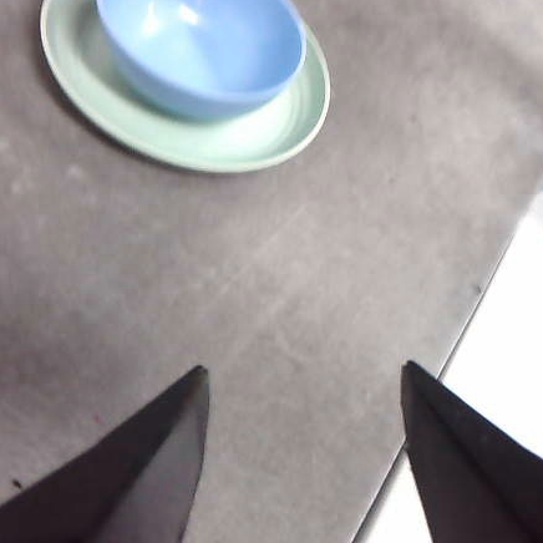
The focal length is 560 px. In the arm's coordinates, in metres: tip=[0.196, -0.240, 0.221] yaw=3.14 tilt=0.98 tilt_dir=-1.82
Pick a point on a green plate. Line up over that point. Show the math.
Green plate: pixel (260, 138)
Where the gripper would land: (173, 512)
Error right in the image ≈ 0.030 m
Error up in the image ≈ 0.244 m
Image right, in the arm's axes = (cos(yaw), sin(yaw)) = (cos(3.14), sin(3.14)) = (-1.000, 0.002)
Image up, in the arm's axes = (-sin(yaw), cos(yaw)) = (-0.002, -1.000)
Move = error right · image right + error up · image up = 0.030 · (-1.000, 0.002) + 0.244 · (-0.002, -1.000) = (-0.030, -0.244) m
Goal = tip + move = (0.196, -0.240) + (-0.030, -0.244) = (0.166, -0.484) m
Distance to move = √((-0.030)² + (-0.244)²) = 0.246 m
Lined up to begin with (within 0.02 m)? 0.246 ≥ 0.02, so no
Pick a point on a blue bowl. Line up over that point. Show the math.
Blue bowl: pixel (207, 37)
Where the gripper would land: (173, 512)
Error right in the image ≈ -0.019 m, ignoring height (the point only appears right of the landing spot because of the viewpoint)
Error up in the image ≈ 0.321 m
Image right, in the arm's axes = (cos(yaw), sin(yaw)) = (cos(3.14), sin(3.14)) = (-1.000, 0.002)
Image up, in the arm's axes = (-sin(yaw), cos(yaw)) = (-0.002, -1.000)
Move = error right · image right + error up · image up = -0.019 · (-1.000, 0.002) + 0.321 · (-0.002, -1.000) = (0.018, -0.321) m
Goal = tip + move = (0.196, -0.240) + (0.018, -0.321) = (0.214, -0.561) m
Distance to move = √(0.018² + (-0.321)²) = 0.322 m
Lined up to begin with (within 0.02 m)? 0.322 ≥ 0.02, so no
